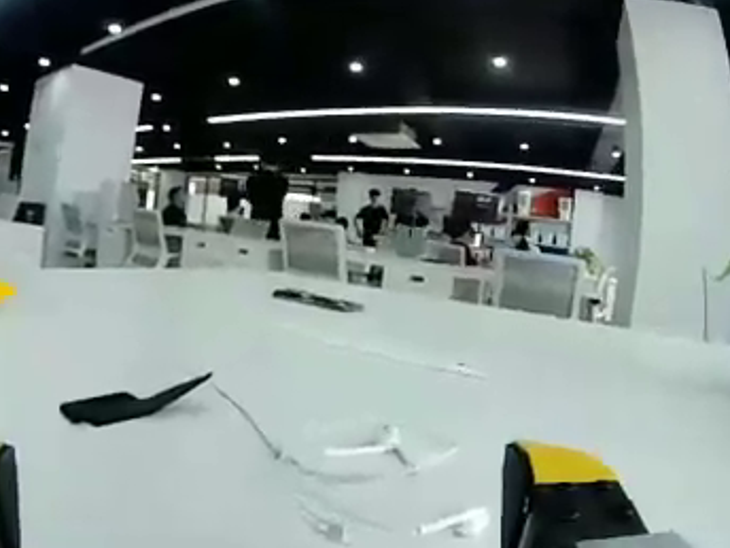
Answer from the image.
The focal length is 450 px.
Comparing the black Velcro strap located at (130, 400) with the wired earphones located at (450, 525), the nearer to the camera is the wired earphones.
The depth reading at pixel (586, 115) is 4295 millimeters.
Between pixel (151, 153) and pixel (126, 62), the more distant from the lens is pixel (151, 153).
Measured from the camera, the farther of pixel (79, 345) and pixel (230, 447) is pixel (79, 345).
